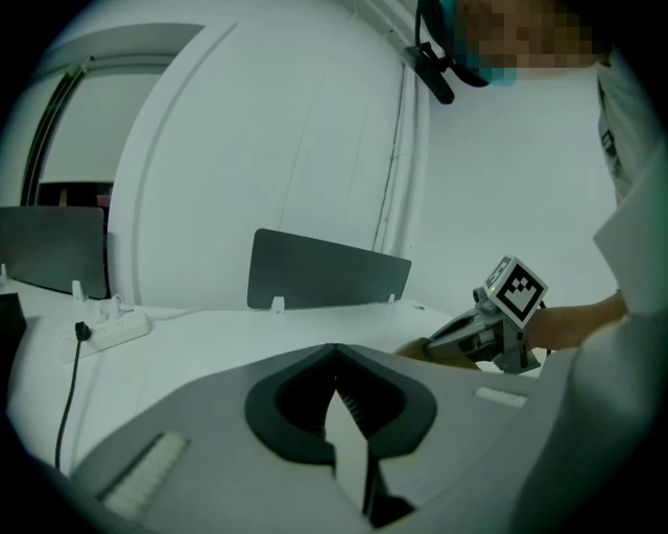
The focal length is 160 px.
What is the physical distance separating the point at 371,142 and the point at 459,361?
0.91 meters

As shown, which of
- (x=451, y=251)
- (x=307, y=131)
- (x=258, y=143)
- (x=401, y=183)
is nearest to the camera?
(x=258, y=143)

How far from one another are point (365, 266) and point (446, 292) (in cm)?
59.6

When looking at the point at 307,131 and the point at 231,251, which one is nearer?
the point at 231,251

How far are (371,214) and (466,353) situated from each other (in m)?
0.71

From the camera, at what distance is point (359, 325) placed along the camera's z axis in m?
0.52

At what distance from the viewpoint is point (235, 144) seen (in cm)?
37.1

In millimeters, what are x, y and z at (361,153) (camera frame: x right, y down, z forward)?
(131, -535, 650)

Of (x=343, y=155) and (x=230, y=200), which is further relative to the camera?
(x=343, y=155)

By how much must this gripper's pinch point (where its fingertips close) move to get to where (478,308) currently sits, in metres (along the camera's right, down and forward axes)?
(0.225, 0.015, 0.087)

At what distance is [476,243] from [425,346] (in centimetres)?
87.3

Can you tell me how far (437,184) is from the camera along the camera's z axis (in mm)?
856

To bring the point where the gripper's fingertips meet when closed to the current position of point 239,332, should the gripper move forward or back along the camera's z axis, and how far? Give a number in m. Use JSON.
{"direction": "forward", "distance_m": 0.225}

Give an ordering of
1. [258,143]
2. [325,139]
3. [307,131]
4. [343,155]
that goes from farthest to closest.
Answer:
[343,155] > [325,139] > [307,131] > [258,143]

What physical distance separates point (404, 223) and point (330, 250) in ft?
1.99

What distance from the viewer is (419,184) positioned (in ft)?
2.77

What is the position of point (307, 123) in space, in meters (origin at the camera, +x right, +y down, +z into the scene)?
(-0.102, -0.547, 0.477)

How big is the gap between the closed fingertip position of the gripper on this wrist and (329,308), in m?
0.51

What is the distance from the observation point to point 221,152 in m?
0.36

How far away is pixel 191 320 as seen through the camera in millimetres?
303

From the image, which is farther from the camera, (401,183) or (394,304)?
(394,304)

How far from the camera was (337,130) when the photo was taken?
0.55 meters

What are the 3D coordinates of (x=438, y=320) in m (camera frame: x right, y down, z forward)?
(0.537, 0.280, 0.698)

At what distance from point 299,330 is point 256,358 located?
0.15m

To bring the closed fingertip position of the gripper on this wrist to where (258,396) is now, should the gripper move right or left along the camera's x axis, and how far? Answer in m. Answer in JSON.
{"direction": "left", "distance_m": 0.034}

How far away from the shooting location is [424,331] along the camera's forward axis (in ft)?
1.84

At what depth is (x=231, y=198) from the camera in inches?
16.29
